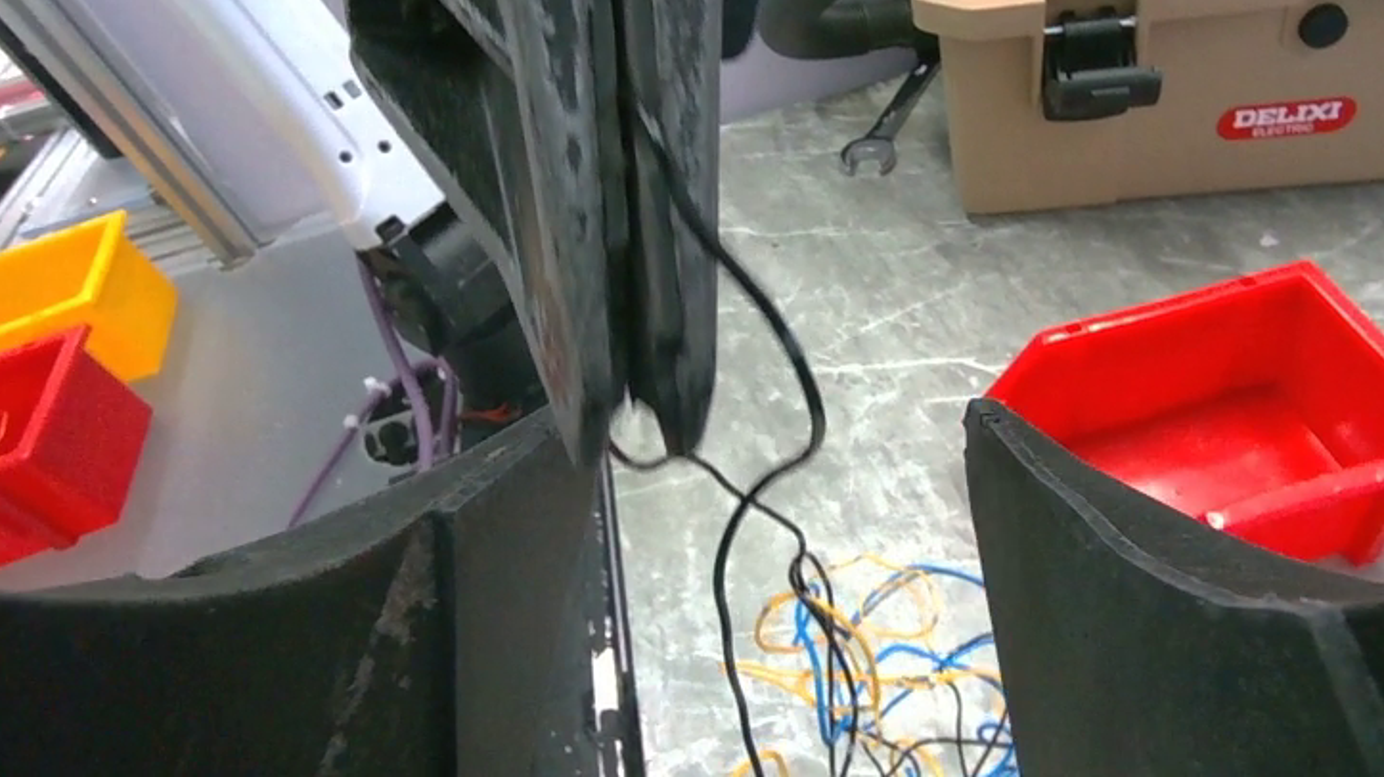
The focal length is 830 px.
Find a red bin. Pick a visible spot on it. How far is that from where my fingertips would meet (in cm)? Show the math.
Where the fingertips would meet: pixel (777, 418), depth ≈ 14.9 cm
Red bin: pixel (64, 414), depth ≈ 49.3 cm
Ahead = object depth − fingertip depth = 49.3 − 14.9 = 34.4 cm
Right of the fingertips ≈ -44.2 cm
Down from the fingertips ≈ 4.2 cm
Total distance = √(ahead² + right² + down²) = √(34.4² + (-44.2)² + 4.2²) = 56.2 cm
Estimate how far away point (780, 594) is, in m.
0.411
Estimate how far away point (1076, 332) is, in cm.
39.5
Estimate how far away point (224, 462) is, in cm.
53.8
